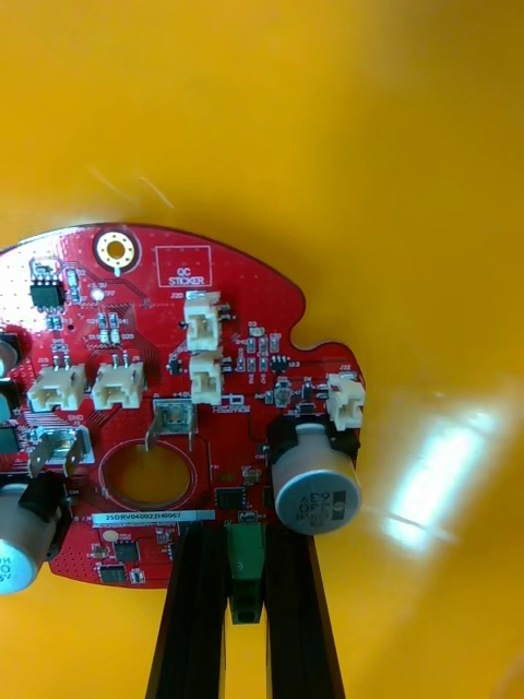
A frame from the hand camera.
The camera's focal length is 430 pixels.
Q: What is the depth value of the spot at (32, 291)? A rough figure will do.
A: about 7 centimetres
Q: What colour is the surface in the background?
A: The surface is a bright yellow-orange.
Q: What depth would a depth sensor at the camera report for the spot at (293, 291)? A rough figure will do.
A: about 8 centimetres
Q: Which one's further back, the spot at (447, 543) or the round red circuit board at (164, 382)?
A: the spot at (447, 543)
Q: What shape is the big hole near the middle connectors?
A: The big hole is round.
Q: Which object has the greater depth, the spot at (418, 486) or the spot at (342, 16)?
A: the spot at (418, 486)
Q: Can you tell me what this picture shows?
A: A red circuit board with white connectors, small chips and large capacitors sits over a shiny yellow-orange surface, with dark gripper fingers reaching in from the bottom.
